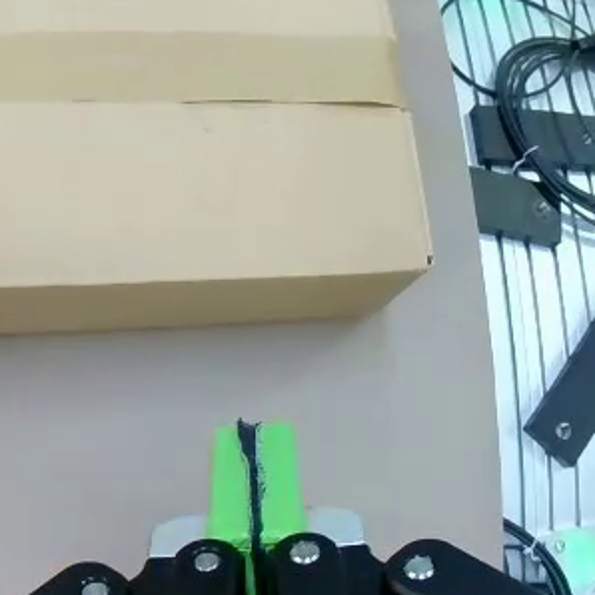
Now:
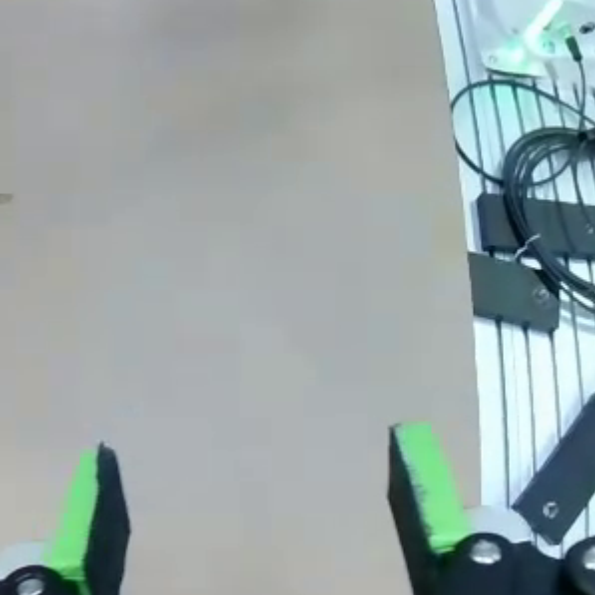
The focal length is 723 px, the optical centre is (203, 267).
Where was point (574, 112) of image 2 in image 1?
[564, 22]
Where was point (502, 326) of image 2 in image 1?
[503, 241]
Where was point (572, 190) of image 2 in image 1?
[566, 100]
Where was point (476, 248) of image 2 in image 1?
[473, 162]
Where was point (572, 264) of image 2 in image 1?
[571, 176]
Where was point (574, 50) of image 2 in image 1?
out of view
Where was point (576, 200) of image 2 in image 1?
[571, 110]
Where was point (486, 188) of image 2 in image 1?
[479, 100]
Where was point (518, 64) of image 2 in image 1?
out of view
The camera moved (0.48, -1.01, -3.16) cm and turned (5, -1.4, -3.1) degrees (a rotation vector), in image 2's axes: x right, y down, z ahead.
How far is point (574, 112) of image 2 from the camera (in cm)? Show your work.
In image 1: (564, 22)
Lens distortion: too large to triangulate
Depth ≈ 77.5 cm
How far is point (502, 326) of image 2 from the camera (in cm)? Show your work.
In image 1: (503, 241)
Lens distortion: too large to triangulate
Depth ≈ 67.0 cm
